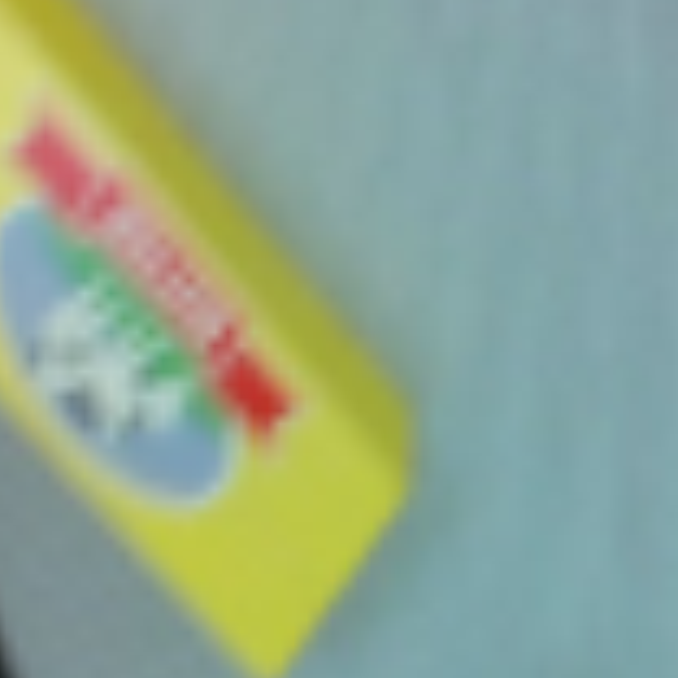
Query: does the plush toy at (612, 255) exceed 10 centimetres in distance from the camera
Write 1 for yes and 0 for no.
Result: The camera can't see the plush toy from here.
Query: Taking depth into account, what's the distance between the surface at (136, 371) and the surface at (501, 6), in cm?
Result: About 6.6 centimetres
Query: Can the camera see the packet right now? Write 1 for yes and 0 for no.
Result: 1
